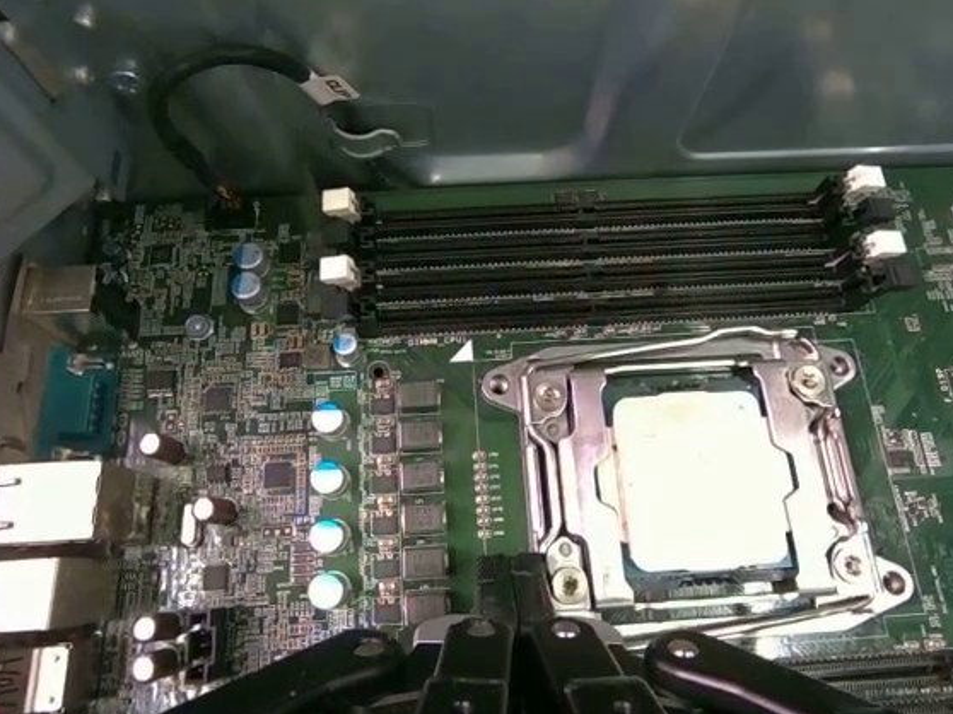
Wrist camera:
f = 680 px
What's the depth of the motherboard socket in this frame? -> 6.8 in
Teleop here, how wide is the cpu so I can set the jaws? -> 1.7 in
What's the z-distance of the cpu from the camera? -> 6.6 in
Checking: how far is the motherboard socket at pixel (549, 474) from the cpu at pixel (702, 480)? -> 1.5 in
